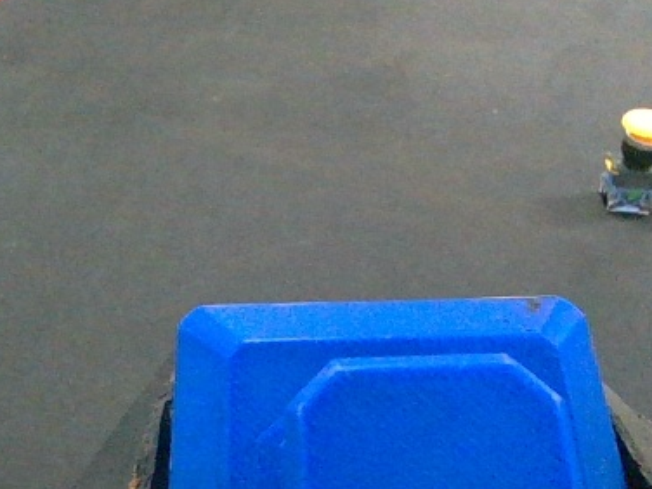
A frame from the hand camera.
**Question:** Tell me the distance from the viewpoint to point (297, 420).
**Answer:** 6.8 cm

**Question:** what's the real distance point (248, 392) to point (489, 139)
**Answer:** 61.5 cm

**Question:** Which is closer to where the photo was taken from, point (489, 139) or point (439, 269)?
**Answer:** point (439, 269)

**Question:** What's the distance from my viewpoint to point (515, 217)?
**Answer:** 55.6 cm

